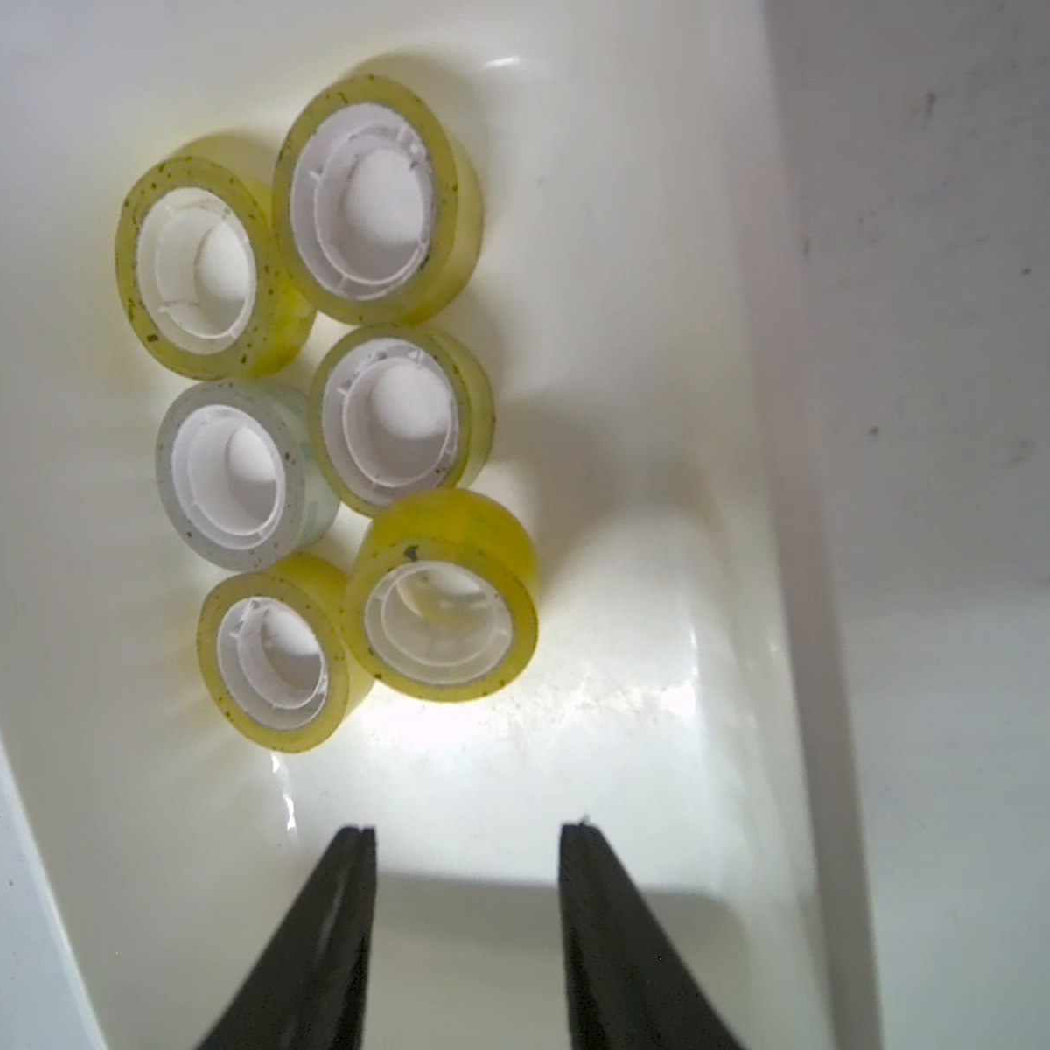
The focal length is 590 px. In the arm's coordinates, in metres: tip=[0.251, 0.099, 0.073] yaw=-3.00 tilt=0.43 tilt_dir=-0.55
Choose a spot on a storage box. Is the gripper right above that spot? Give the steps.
Storage box: pixel (618, 774)
Where the gripper would land: (544, 679)
Offset right in the picture ≈ 0.020 m
Offset up in the picture ≈ -0.022 m
Picture right, in the arm's axes = (cos(yaw), sin(yaw)) = (cos(-3.00), sin(-3.00)) = (-0.990, -0.141)
Picture up, in the arm's axes = (-sin(yaw), cos(yaw)) = (0.141, -0.990)
Move = offset right · picture right + offset up · picture up = 0.020 · (-0.990, -0.141) + (-0.022) · (0.141, -0.990) = (-0.023, 0.019) m
Goal = tip + move = (0.251, 0.099) + (-0.023, 0.019) = (0.228, 0.118) m
Length of the move = √((-0.023)² + 0.019²) = 0.030 m
Lined up (within 0.02 m)? 0.030 ≥ 0.02, so no
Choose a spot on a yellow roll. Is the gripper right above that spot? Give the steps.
Yellow roll: pixel (441, 618)
Where the gripper would land: (544, 679)
Offset right in the picture ≈ -0.024 m
Offset up in the picture ≈ 0.017 m
Picture right, in the arm's axes = (cos(yaw), sin(yaw)) = (cos(-3.00), sin(-3.00)) = (-0.990, -0.141)
Picture up, in the arm's axes = (-sin(yaw), cos(yaw)) = (0.141, -0.990)
Move = offset right · picture right + offset up · picture up = -0.024 · (-0.990, -0.141) + 0.017 · (0.141, -0.990) = (0.026, -0.013) m
Goal = tip + move = (0.251, 0.099) + (0.026, -0.013) = (0.277, 0.086) m
Length of the move = √(0.026² + (-0.013)²) = 0.029 m
Lined up (within 0.02 m)? 0.029 ≥ 0.02, so no
